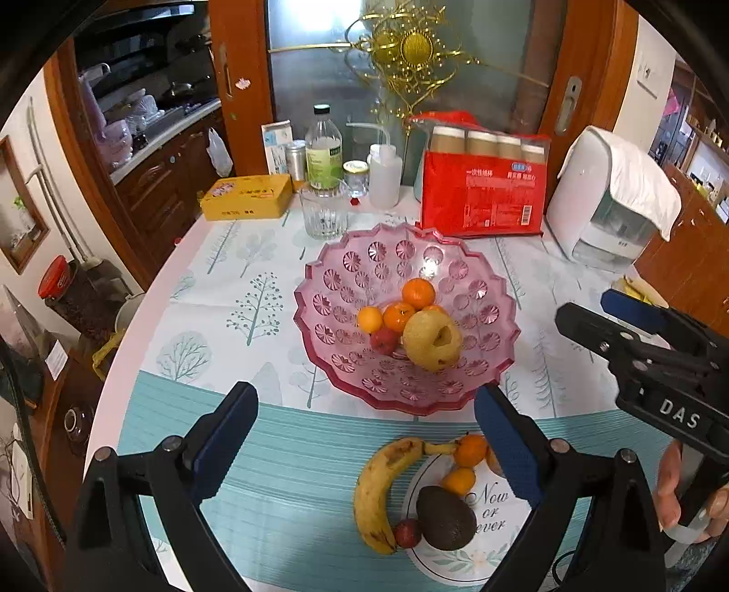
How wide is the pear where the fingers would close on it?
Around 7 centimeters, I'd say.
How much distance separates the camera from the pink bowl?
Depth: 29 centimeters.
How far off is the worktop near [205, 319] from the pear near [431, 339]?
I get 32 centimeters.
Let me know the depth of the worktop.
That's 38 centimeters.
